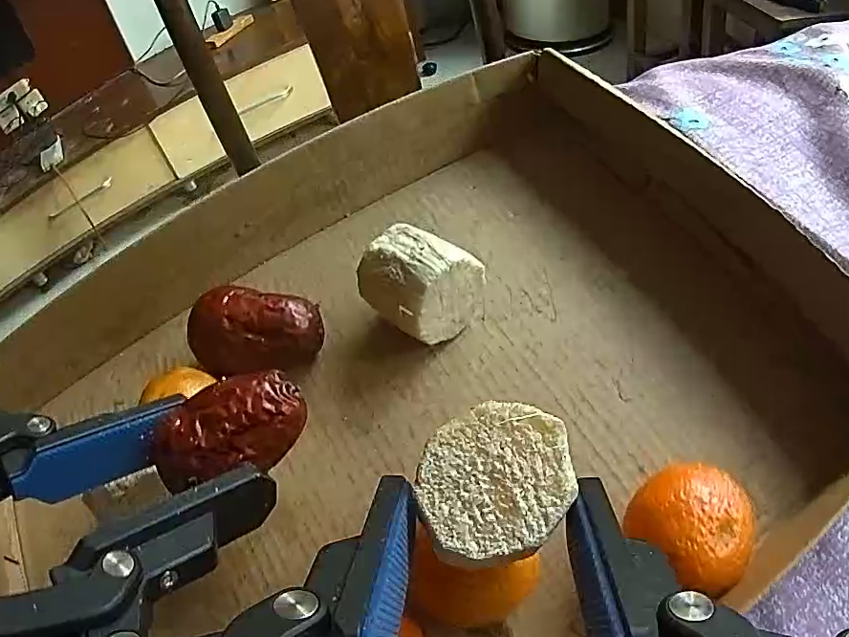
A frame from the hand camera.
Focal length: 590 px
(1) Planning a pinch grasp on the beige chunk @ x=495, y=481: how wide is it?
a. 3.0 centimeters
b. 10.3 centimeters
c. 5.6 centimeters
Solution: a
